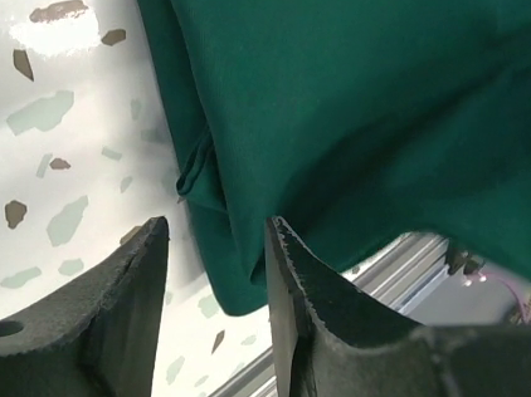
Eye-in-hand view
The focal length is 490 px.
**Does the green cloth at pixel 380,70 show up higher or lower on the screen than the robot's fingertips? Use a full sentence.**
In the photo, the green cloth at pixel 380,70 appears higher than the robot's fingertips.

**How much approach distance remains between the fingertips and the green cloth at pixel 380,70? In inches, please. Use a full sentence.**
Counting only the direction the gripper points, the green cloth at pixel 380,70 is ahead of the jaw tips by 4.0 in.

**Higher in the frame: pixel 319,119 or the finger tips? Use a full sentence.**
Pixel 319,119 is higher in the frame.

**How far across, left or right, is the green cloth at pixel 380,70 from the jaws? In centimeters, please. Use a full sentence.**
The horizontal offset in the image from the tool tip to the green cloth at pixel 380,70 is 7.4 cm right.

